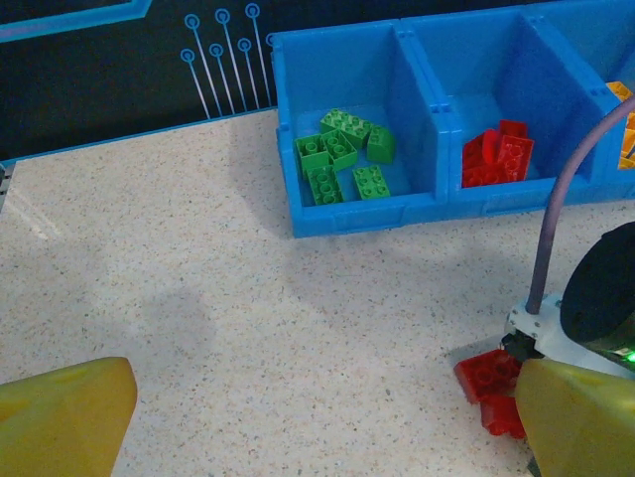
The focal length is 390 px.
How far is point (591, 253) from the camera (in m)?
0.183
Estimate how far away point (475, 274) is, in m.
0.387
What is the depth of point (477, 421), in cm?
31.3
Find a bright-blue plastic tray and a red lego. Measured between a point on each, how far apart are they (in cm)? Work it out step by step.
Bright-blue plastic tray: at (375, 62), depth ≈ 48.1 cm
Red lego: at (499, 412), depth ≈ 29.4 cm
Gap in the image plane ≈ 36.0 cm
Depth gap = 48.1 - 29.4 = 18.7 cm
Straight-line distance = √(gap in the image plane² + depth gap²) = √(36.0² + 18.7²) = 40.6 cm
